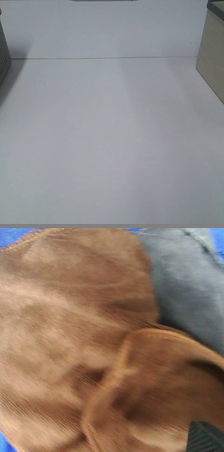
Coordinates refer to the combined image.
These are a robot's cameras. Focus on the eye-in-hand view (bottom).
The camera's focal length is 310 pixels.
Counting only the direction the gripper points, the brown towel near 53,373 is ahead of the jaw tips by 9 cm.
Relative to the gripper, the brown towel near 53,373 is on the left.
